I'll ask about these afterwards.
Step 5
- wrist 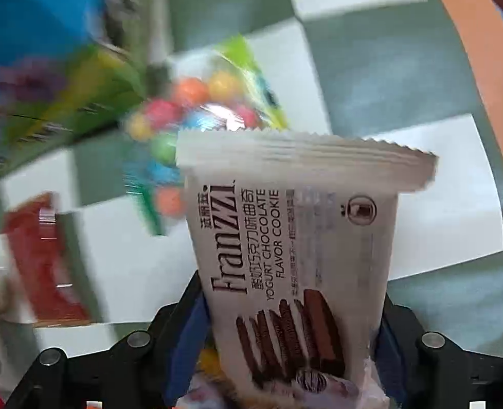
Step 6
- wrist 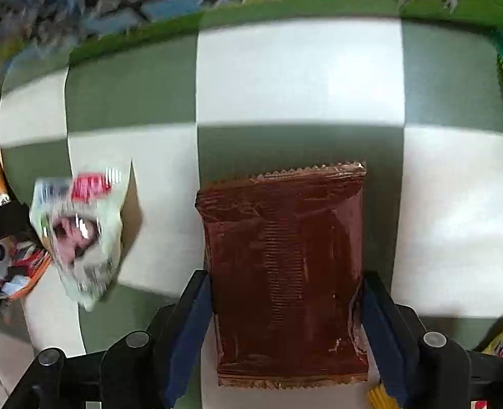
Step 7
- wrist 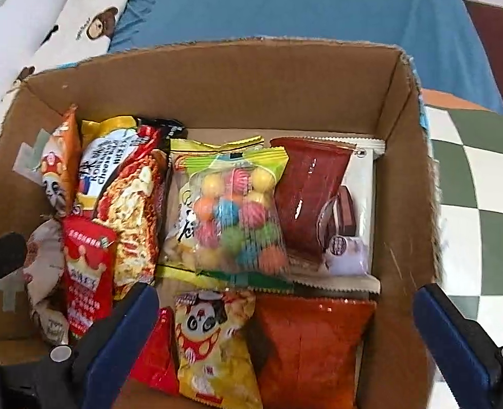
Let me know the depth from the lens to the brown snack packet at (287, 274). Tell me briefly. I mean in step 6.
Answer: 10.9 centimeters.
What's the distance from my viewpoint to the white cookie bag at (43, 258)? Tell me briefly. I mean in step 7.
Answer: Close to 23.4 centimeters.
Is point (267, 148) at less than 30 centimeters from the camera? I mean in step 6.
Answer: yep
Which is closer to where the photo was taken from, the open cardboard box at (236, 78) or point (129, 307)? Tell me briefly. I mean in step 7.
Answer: Point (129, 307), by the look of it.
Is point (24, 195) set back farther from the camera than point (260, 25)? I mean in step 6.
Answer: yep
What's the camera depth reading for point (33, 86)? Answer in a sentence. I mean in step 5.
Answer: The camera is 13.3 centimeters from point (33, 86).
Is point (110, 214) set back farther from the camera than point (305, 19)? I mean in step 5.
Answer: yep
